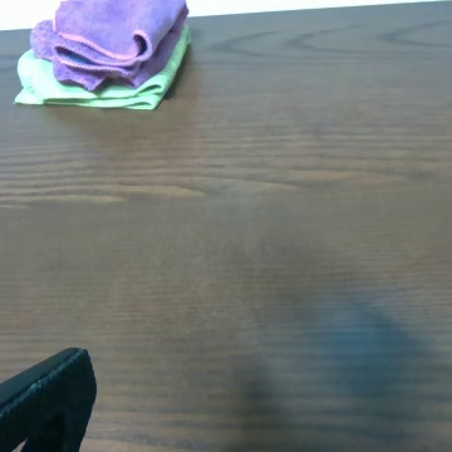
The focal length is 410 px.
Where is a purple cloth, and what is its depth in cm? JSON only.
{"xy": [121, 26], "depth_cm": 36.1}
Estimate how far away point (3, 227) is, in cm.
30.0
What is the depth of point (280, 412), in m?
0.208
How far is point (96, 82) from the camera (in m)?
0.380
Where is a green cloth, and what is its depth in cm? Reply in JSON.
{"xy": [43, 89], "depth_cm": 39.9}
